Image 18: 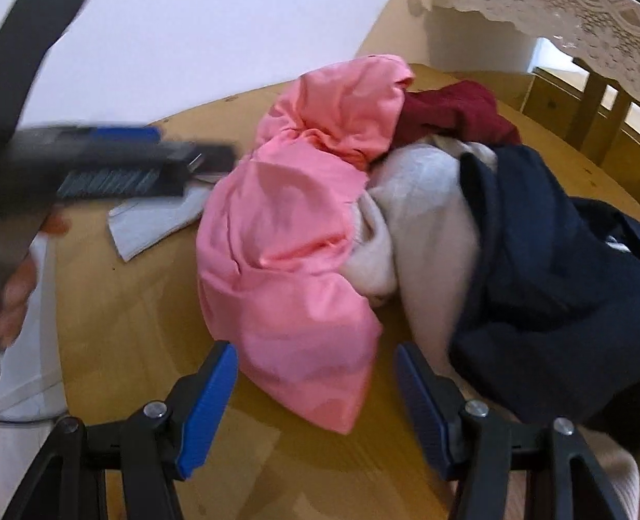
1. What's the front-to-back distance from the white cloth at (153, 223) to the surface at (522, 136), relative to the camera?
Around 12.1 cm
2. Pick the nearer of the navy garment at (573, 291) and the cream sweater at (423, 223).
The navy garment
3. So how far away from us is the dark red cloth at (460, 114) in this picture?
Around 21.2 cm
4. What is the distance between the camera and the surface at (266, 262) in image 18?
Around 14.7 cm
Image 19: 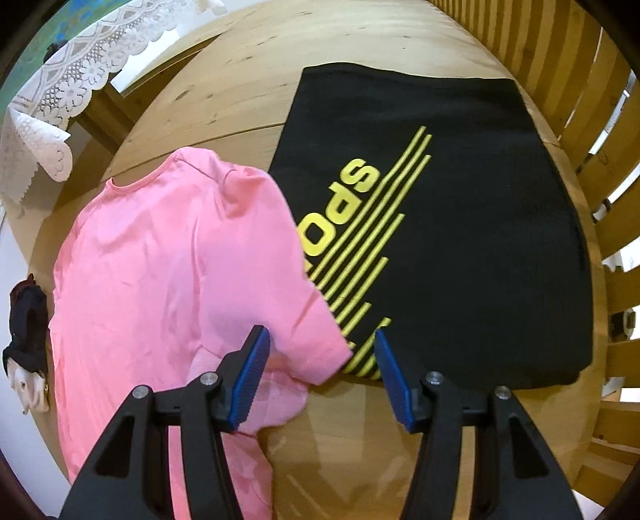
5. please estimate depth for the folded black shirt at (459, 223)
Around 13.2 cm
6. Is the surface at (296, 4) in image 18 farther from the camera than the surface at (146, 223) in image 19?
Yes
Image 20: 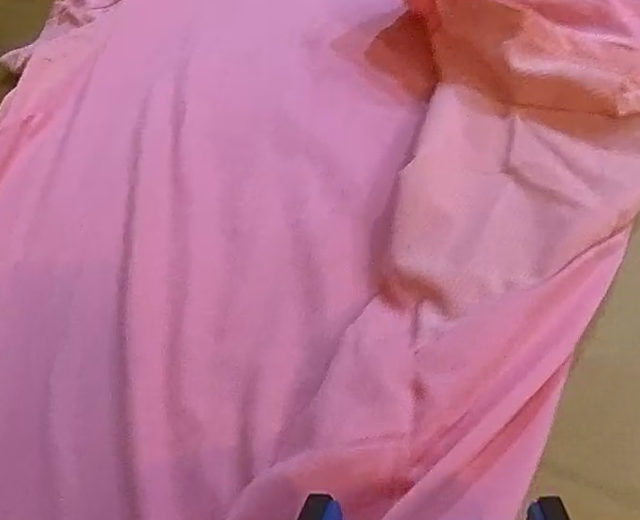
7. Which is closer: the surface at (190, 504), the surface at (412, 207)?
The surface at (190, 504)
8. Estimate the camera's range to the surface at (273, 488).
Around 14.8 cm
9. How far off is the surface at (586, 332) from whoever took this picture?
Around 16.8 cm
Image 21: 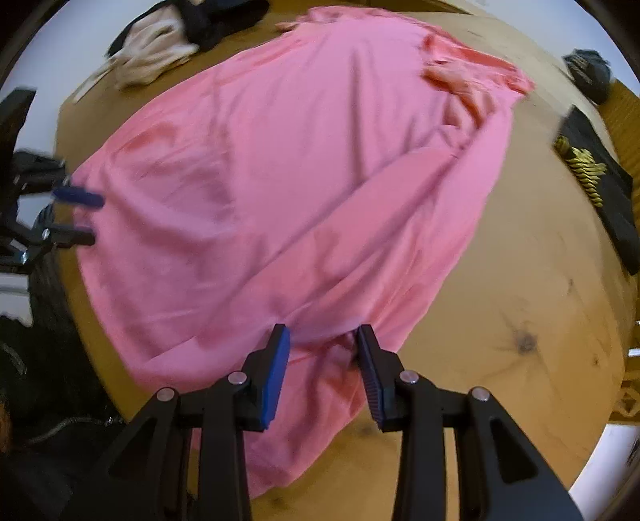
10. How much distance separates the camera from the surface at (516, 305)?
Around 15.0 cm
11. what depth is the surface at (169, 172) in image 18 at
Around 9.9 cm
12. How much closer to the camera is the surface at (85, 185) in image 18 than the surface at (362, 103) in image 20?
15.9 cm
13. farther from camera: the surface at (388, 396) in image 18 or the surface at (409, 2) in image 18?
The surface at (409, 2) in image 18
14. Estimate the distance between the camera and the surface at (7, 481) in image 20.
Around 17.8 cm
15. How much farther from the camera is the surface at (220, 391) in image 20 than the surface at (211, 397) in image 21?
11.3 cm
